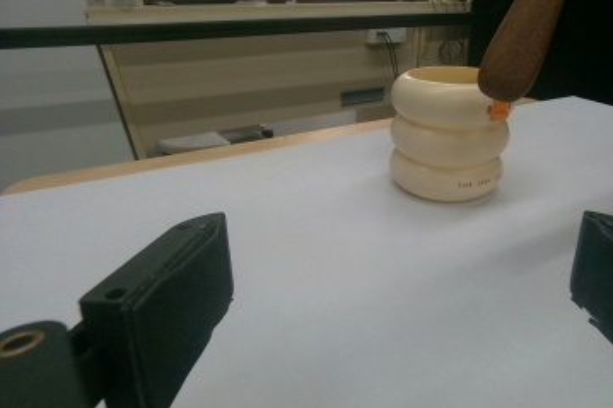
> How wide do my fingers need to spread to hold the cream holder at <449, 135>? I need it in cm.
About 9.4 cm
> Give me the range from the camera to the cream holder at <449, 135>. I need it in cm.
About 28.6 cm
